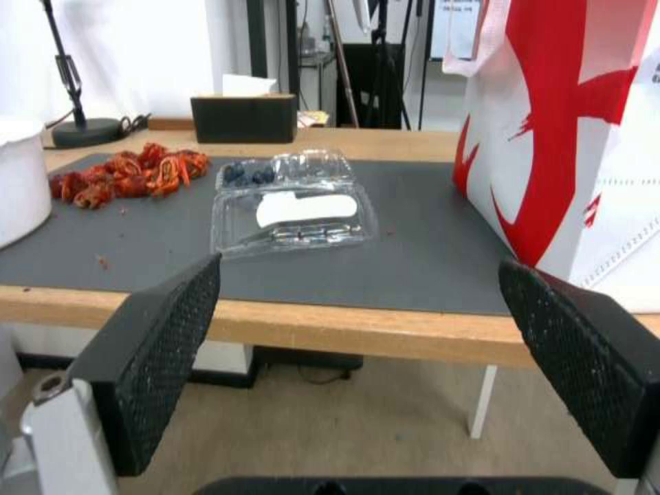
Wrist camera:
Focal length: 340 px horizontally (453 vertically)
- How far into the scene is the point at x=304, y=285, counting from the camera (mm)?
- 347 mm
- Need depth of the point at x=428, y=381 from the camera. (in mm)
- 1310 mm
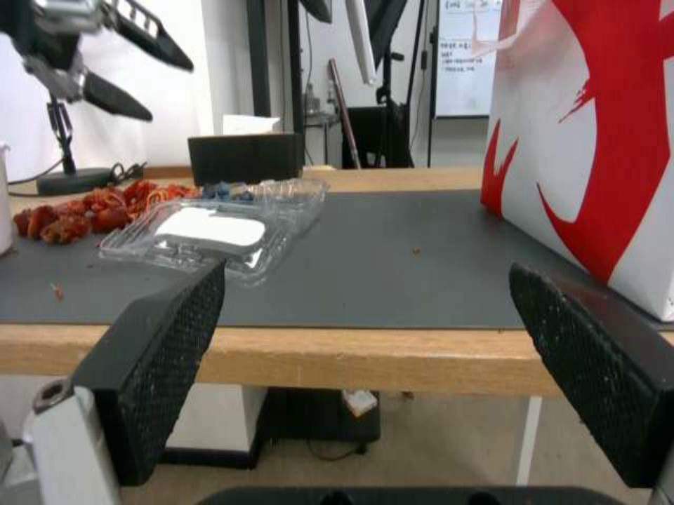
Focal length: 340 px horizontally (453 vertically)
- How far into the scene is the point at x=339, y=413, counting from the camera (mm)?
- 1245 mm
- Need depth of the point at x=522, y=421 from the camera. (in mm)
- 917 mm
